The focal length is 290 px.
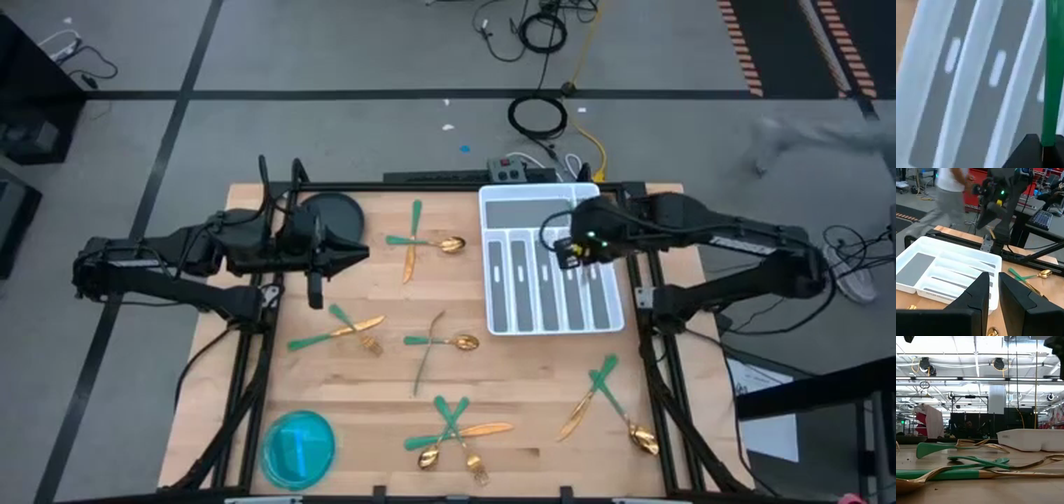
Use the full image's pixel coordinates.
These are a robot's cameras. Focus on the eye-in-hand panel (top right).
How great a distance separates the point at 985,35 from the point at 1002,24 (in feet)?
0.078

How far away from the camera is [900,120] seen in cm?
33.1

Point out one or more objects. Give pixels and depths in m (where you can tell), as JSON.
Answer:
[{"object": "tray", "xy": [910, 112], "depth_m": 0.338}, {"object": "teal handle", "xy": [1044, 131]}]

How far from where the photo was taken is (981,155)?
0.324m

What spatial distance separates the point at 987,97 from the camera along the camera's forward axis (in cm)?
32.8

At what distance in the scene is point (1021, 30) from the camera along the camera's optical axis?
318 mm

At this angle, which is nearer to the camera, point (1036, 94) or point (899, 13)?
point (1036, 94)

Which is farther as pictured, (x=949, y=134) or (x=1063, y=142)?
(x=949, y=134)

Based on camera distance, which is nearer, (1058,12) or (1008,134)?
(1058,12)

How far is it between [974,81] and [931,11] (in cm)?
9.1

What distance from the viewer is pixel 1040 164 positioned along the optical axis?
77 mm

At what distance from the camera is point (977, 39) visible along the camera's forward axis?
315mm

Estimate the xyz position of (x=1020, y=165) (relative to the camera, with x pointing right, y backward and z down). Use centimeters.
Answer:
(1.1, -7.5, 2.2)

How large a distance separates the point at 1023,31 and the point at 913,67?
0.129 metres

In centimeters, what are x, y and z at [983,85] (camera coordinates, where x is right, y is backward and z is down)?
(0.5, -33.0, 0.2)

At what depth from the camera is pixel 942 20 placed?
13.55 inches

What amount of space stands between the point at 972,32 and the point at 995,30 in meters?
0.034

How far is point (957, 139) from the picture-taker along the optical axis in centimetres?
33.2
